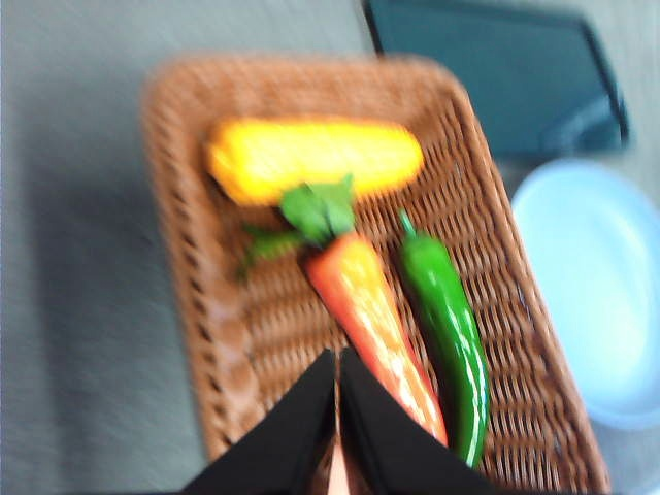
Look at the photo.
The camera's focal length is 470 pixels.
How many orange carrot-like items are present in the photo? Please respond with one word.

One

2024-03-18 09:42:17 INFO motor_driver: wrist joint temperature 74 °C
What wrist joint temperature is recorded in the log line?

74 °C

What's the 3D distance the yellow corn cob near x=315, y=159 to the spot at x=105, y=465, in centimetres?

The distance is about 18.0 centimetres.

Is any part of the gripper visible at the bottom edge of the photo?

Yes, it is visible.

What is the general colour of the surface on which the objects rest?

Dark grey

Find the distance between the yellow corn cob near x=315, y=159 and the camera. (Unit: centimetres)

The camera is 24.9 centimetres from the yellow corn cob near x=315, y=159.

